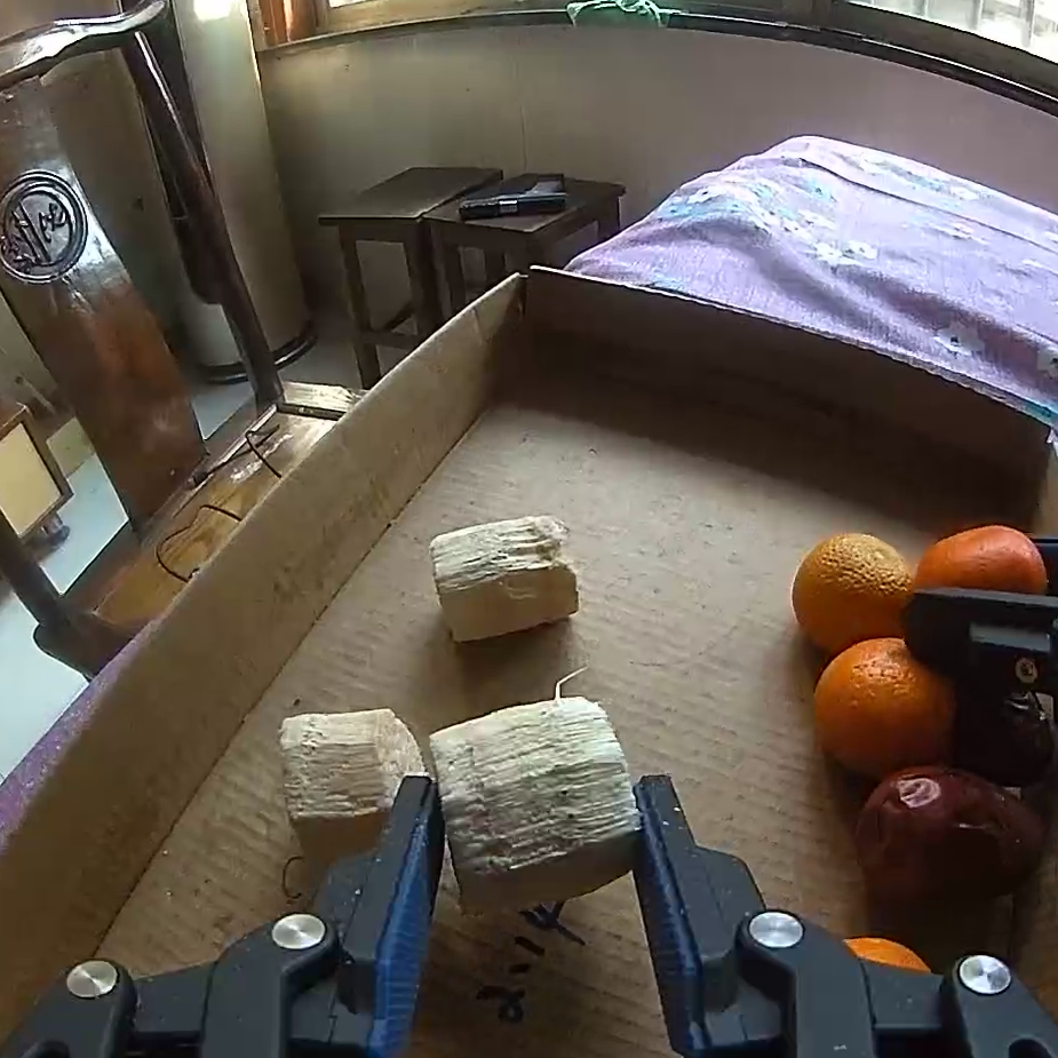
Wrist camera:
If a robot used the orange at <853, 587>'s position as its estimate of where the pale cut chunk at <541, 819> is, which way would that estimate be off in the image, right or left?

right

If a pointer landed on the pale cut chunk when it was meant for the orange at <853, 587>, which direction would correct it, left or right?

right

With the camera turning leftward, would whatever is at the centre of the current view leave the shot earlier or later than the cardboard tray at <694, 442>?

later

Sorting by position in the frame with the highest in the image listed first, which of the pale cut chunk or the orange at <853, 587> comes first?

the orange

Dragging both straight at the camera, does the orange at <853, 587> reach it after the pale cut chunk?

yes

